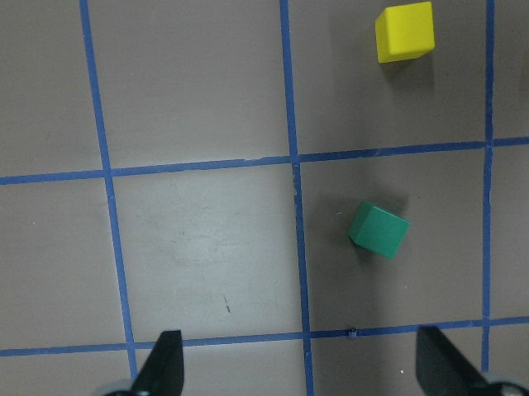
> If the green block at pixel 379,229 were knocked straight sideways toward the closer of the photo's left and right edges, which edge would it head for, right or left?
right
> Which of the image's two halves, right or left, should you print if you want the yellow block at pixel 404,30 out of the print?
left
